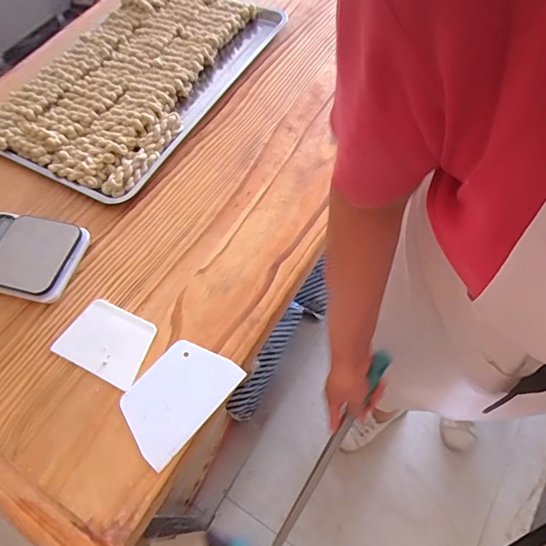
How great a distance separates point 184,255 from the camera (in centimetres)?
65.9

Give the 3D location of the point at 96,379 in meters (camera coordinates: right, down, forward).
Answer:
(-0.237, 0.144, 0.554)

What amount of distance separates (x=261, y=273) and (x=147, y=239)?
0.645ft

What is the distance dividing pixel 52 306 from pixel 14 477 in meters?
0.231

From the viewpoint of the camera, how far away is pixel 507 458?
1.104 m

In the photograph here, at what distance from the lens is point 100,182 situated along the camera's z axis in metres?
0.708

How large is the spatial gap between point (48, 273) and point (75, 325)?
0.277 feet

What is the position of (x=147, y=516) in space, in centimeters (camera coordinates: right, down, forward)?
(-14.5, 28.1, 47.2)

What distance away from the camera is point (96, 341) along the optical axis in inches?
22.77

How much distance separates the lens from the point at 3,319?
61.1cm

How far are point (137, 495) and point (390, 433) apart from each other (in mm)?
830

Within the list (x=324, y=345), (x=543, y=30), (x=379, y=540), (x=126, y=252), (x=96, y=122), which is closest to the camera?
(x=543, y=30)

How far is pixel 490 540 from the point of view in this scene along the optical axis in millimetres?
1003

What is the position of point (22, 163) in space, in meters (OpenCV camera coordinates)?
(-0.435, -0.189, 0.725)

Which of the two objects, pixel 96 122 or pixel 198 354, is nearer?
pixel 198 354

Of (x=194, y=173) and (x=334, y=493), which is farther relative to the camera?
(x=334, y=493)

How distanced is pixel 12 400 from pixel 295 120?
629 mm

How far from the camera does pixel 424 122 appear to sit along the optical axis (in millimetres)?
221

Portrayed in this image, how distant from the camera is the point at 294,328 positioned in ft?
3.607

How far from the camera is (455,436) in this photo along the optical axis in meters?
1.091

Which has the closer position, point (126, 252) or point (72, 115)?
point (126, 252)

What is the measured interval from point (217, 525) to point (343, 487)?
1.085 ft

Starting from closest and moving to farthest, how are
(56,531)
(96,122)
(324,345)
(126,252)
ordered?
(56,531) < (126,252) < (96,122) < (324,345)
